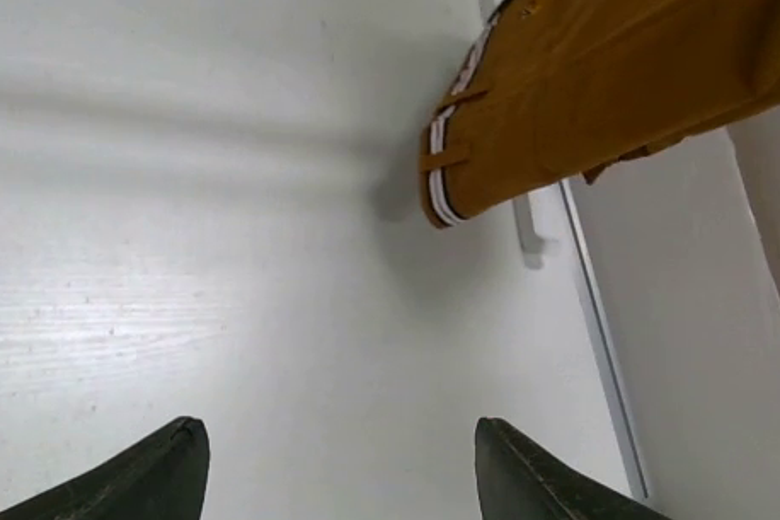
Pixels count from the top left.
- Check: the trousers seen at 634,58 lies to the left of the end effector?
- No.
- Along the tool's pointing axis, how far past the tip is the trousers seen at 634,58? I need it in cm.
- 29.3 cm.
